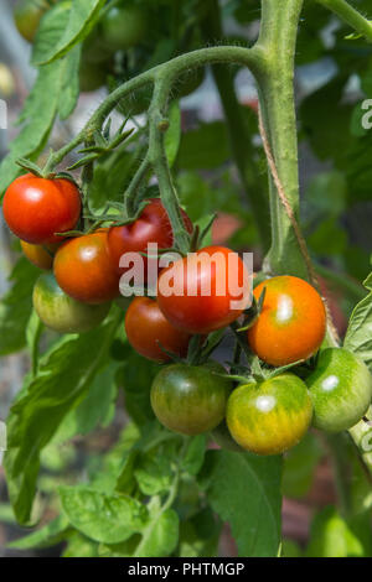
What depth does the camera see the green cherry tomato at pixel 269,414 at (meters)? About 0.369 meters from the camera.
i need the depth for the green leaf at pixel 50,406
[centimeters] Approximately 50.3 centimeters.
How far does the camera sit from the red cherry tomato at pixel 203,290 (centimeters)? Around 35.4 centimeters.
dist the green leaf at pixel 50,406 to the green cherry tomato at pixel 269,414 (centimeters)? My estimate is 16.4 centimeters.
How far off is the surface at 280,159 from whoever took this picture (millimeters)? It's about 407 millimeters away.
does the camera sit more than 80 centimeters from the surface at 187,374 No.
